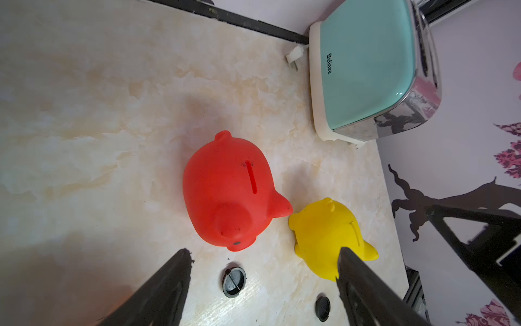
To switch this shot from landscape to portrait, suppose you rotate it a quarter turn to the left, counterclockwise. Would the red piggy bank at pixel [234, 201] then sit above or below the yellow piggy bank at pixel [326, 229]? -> below
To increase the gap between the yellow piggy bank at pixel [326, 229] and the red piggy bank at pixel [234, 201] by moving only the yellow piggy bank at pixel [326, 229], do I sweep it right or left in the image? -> right
